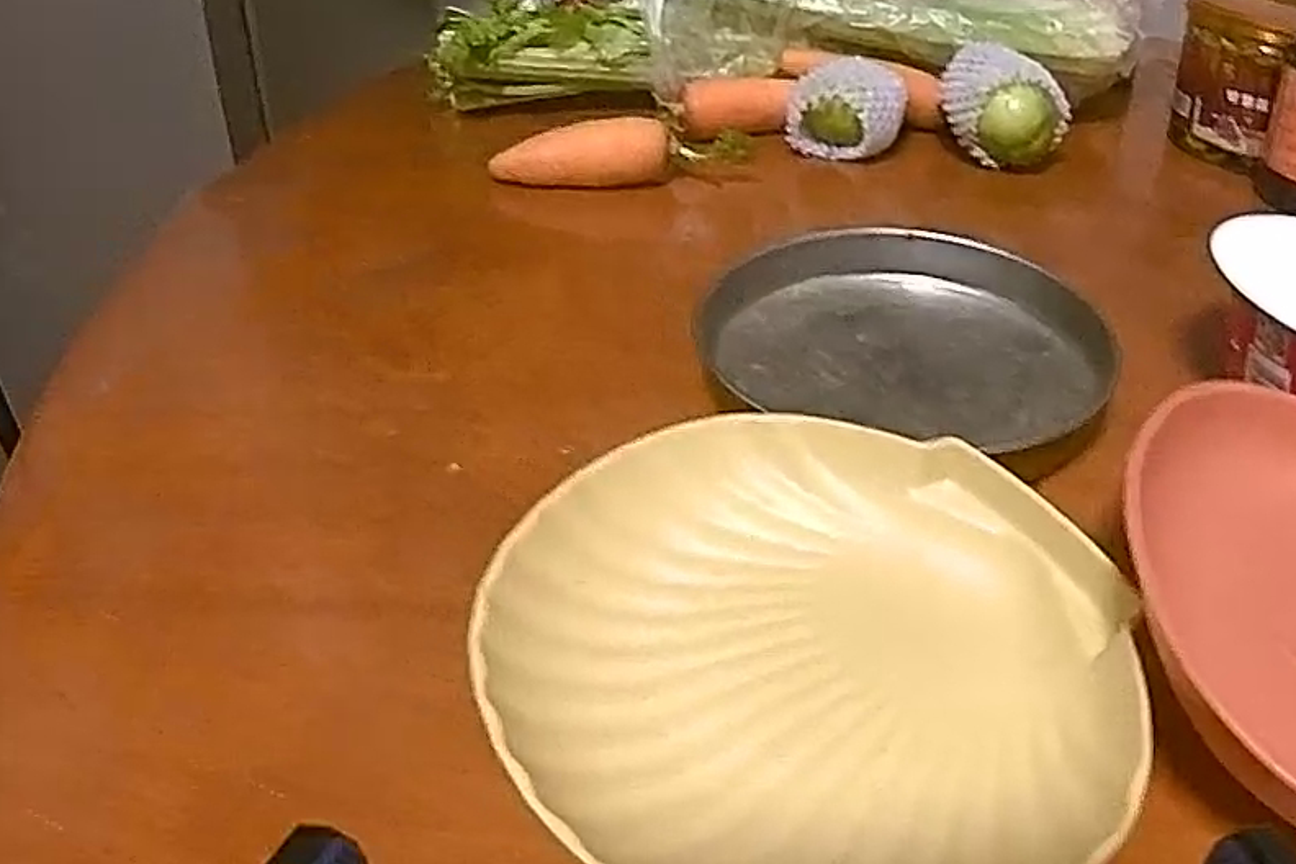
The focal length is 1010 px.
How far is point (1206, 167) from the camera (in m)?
0.518
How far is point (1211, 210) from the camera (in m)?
0.471
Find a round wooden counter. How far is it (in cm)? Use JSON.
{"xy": [231, 450], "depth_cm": 30.0}
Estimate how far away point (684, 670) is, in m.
0.230
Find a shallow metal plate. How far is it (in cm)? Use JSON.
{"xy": [905, 336], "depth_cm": 35.2}
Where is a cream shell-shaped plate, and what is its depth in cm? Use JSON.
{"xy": [804, 681], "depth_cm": 23.1}
